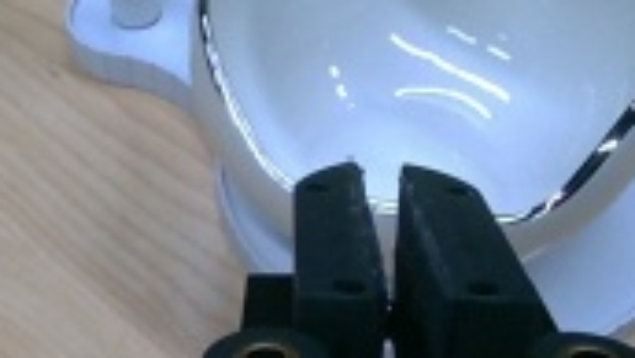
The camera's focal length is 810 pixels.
### How far off is the spot at (603, 90) from whoever took this picture, in cm? Reply in plain English.
About 24.4 centimeters.

### How far off is the white bowl seen at (433, 42) from whoever took this picture, in cm? Reply in plain English.
About 27.7 centimeters.

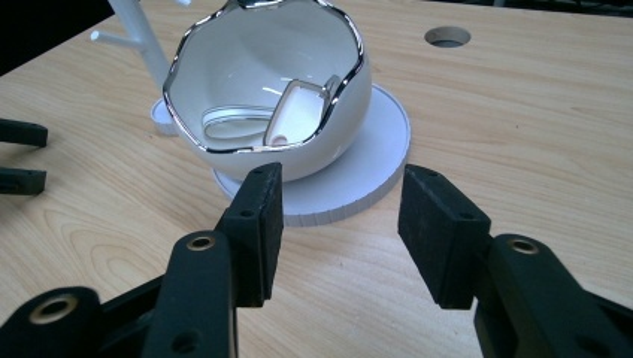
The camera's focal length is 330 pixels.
### How far off is the spot at (82, 251) from whoever took this picture, in cm? Reply in plain English.
About 24.4 centimeters.

### How far off is the glossy white egg-shaped bowl seen at (269, 105) from whoever took this picture, in cm? Reply in plain English.
About 25.8 centimeters.

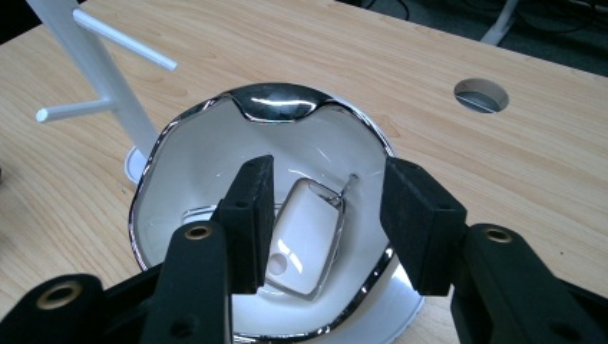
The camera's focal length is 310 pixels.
### How far off is the bowl seen at (324, 151) from whoever took this picture, in cm? Reply in plain English.
About 18.7 centimeters.

### How far off is the spot at (528, 36) from whoever took this picture, in cm? Reply in plain English.
About 140.0 centimeters.

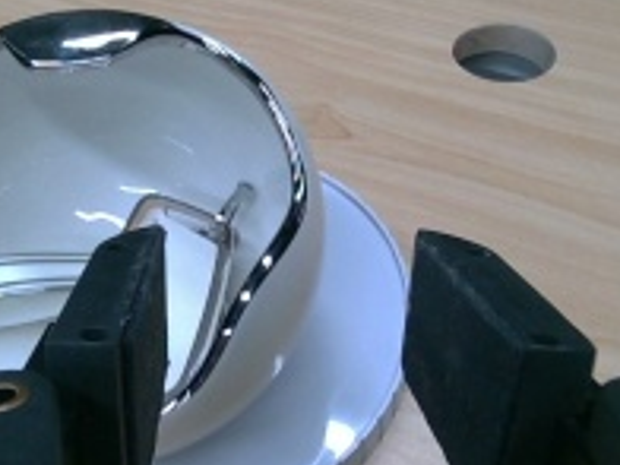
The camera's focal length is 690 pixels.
### How far off is the bowl seen at (39, 153) from whoever took this picture, in cm? Reply in plain English.
About 22.7 centimeters.

### How far off is the spot at (593, 137) from whoever took this picture, in cm? Reply in plain English.
About 32.2 centimeters.

